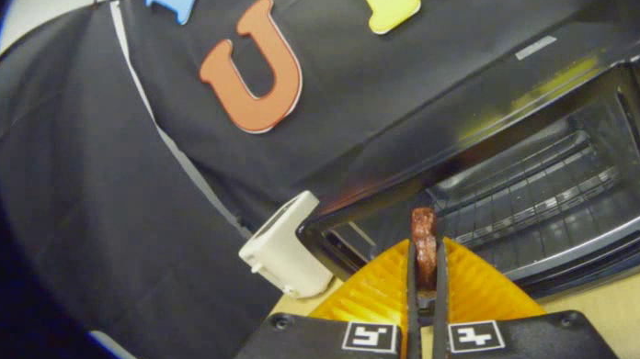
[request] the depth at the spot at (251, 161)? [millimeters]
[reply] 779 mm, roughly.
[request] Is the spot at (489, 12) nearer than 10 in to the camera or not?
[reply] no
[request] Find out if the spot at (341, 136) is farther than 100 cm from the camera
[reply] no
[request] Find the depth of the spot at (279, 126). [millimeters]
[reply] Approximately 690 mm.
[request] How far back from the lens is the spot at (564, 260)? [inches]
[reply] Close to 7 in.
